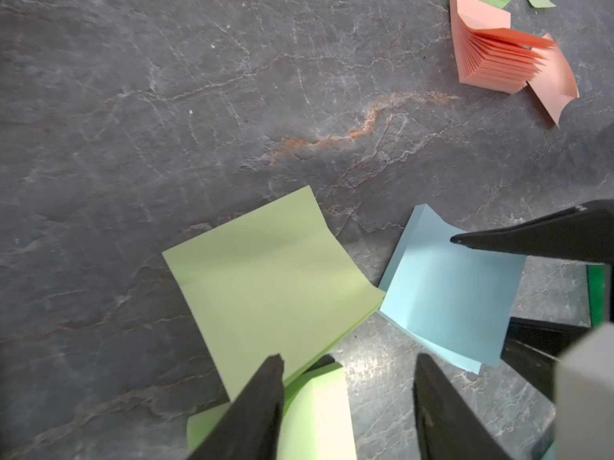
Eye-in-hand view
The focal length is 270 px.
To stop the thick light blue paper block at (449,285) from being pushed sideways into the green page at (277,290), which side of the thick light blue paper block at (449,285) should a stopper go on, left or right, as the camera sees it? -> left
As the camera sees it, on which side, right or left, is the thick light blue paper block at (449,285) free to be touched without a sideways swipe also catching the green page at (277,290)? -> right
